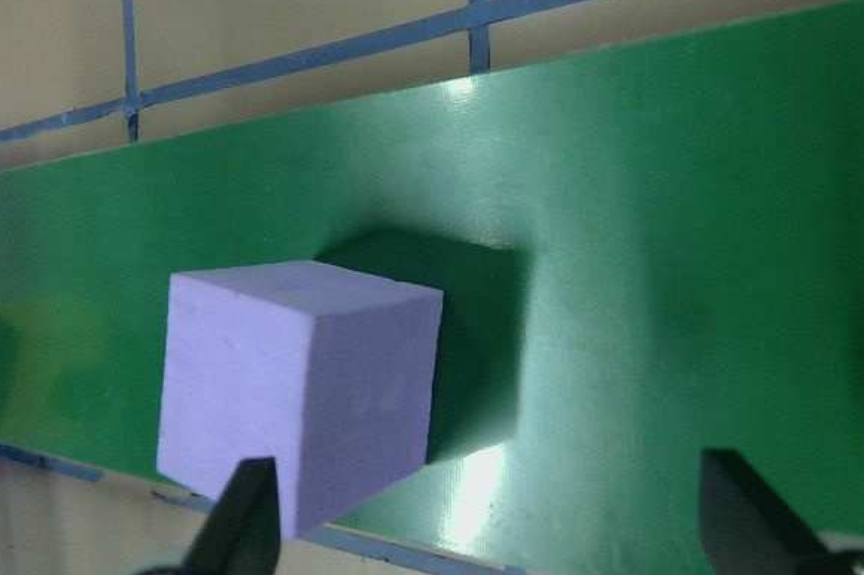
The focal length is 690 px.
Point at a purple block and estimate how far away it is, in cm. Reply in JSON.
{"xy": [300, 361], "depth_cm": 17.5}
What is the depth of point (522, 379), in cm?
20.9
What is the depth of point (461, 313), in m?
0.220
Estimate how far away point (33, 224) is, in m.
0.358
